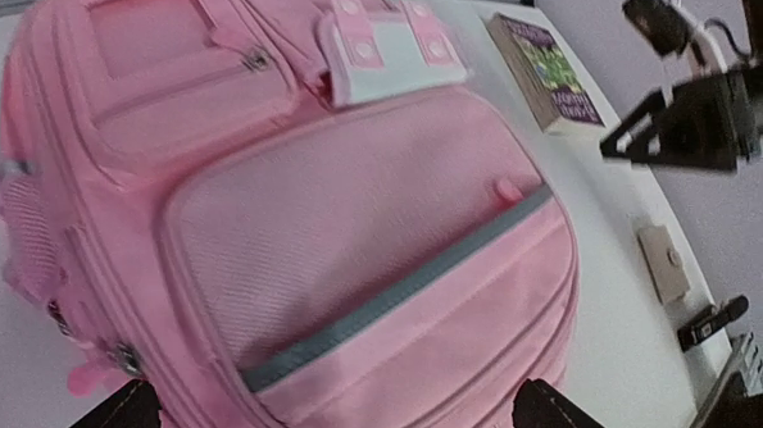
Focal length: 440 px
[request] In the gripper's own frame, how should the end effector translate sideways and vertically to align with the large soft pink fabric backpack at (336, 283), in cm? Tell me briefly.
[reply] Shift 0.3 centimeters left and 2.1 centimeters down.
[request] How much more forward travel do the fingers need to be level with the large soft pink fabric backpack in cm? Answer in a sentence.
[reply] Depth-wise, along the approach, the large soft pink fabric backpack lies in front of the fingers by 7.4 centimeters.
